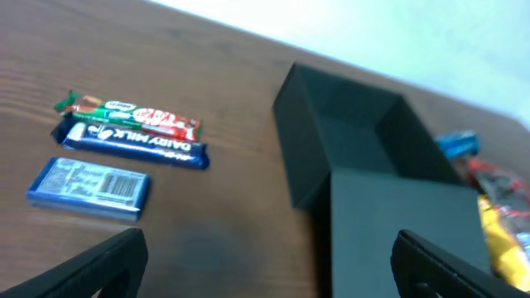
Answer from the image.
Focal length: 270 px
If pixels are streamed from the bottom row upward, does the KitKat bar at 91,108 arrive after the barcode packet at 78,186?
Yes
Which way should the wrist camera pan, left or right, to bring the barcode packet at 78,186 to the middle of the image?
Left
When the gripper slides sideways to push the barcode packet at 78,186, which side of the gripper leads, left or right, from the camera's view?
Left
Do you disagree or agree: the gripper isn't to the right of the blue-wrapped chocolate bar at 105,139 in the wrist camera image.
Disagree
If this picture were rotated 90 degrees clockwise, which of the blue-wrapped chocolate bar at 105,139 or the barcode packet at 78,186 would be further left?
The barcode packet
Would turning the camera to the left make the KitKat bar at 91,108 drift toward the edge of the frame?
No
